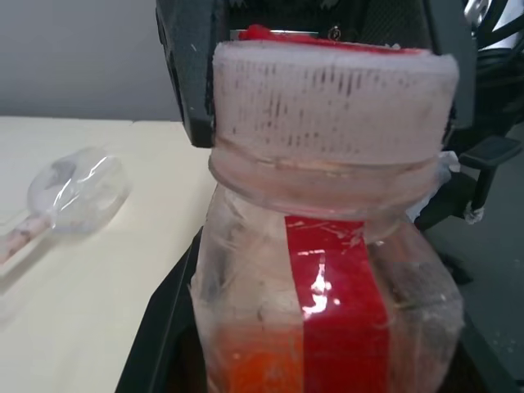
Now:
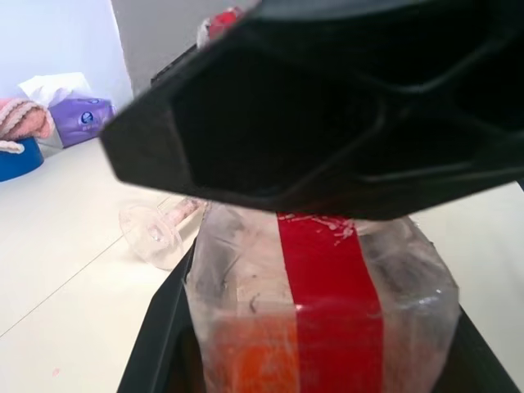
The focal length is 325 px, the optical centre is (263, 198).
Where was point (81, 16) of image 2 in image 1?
out of view
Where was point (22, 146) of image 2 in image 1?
out of view
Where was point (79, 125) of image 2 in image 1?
out of view
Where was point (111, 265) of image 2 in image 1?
out of view
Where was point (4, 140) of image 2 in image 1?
out of view
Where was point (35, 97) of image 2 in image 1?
out of view
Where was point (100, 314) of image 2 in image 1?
out of view
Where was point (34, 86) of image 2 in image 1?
out of view
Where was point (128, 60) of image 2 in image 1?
out of view
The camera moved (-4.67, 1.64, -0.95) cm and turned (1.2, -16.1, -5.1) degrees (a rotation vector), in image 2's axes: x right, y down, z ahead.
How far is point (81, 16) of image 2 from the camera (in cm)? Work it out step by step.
Match in image 1: out of view, so can't triangulate
Depth by eye: about 69.3 cm
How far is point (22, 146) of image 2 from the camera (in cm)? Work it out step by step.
Match in image 1: out of view, so can't triangulate
Depth by eye: about 47.7 cm
